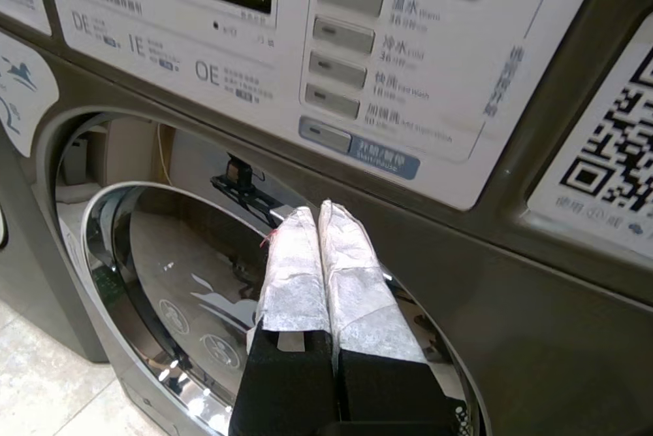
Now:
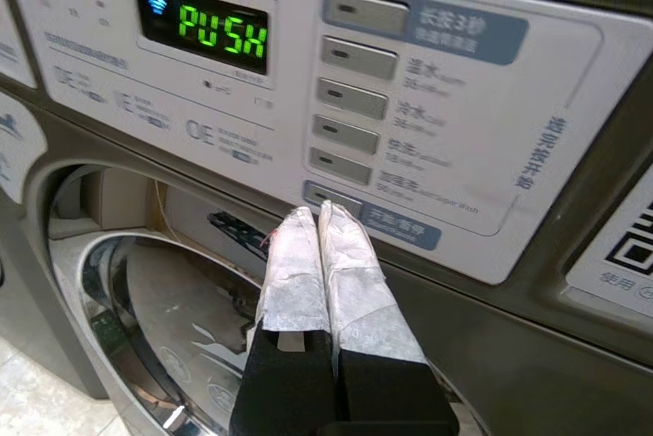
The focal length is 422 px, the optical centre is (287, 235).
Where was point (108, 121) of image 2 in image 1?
[121, 65]
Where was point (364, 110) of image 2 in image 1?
[355, 46]
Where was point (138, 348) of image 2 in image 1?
[136, 303]
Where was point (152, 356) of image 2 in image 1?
[150, 311]
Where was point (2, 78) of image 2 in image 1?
[19, 26]
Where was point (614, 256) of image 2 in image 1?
[567, 180]
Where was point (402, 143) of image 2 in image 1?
[387, 77]
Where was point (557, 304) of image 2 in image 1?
[519, 228]
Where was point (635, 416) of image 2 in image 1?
[583, 332]
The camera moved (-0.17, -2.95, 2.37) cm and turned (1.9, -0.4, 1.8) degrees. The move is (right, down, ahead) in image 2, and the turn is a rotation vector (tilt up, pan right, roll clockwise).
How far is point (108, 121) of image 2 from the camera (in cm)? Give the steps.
In image 1: (121, 65)
Lens distortion: small
With the camera's turn undone = (121, 65) rotated by (-1.9, 0.4, -1.8) degrees = (121, 87)
Parallax in y = 87 - 121 = -34 px
Pixels from centre = 87 - 235 = -148 px
Depth = (focal length * move down - pixels from centre * move ahead) / parallax = (422 * (-2.95) - (-148) * 2.37) / (-34) = (-1244.9 - (-350.76)) / (-34) = -894.14 / (-34) = 26.3 cm
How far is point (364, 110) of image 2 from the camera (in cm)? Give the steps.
In image 1: (355, 46)
Lens distortion: small
With the camera's turn undone = (355, 46) rotated by (-1.9, 0.4, -1.8) degrees = (351, 60)
Parallax in y = 60 - 110 = -50 px
Pixels from centre = 60 - 235 = -175 px
Depth = (focal length * move down - pixels from centre * move ahead) / parallax = (422 * (-2.95) - (-175) * 2.37) / (-50) = (-1244.9 - (-414.75)) / (-50) = -830.15 / (-50) = 16.6 cm
